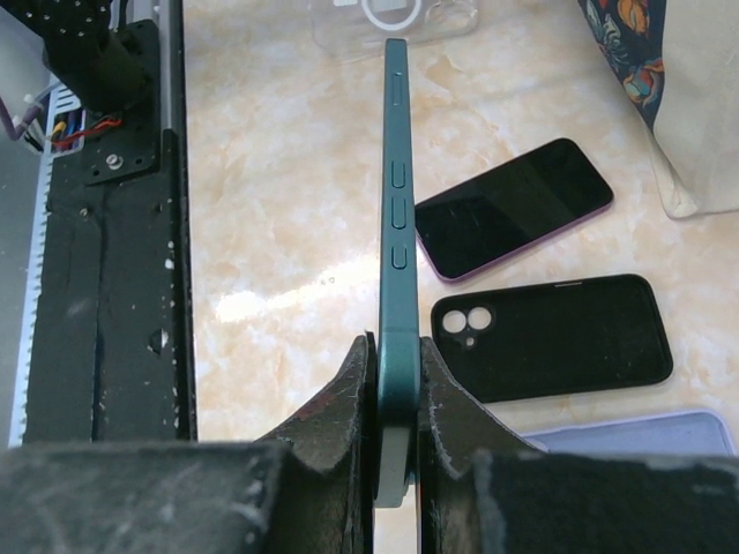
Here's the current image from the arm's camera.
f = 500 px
* **pixel (x=732, y=178) distance from viewpoint (cm):** 32
* **pixel (x=96, y=383) distance from viewpoint (cm):** 39
* **true distance pixel (x=732, y=178) to pixel (x=313, y=423) (cm):** 36
* **distance from pixel (x=598, y=232) to pixel (x=707, y=507) (cm):** 36
* **deeper of pixel (x=707, y=507) and pixel (x=179, y=196):** pixel (x=179, y=196)
* **nearer to lens (pixel (x=313, y=423) / pixel (x=598, y=232)):** pixel (x=313, y=423)
* **pixel (x=129, y=193) camera range (cm):** 46
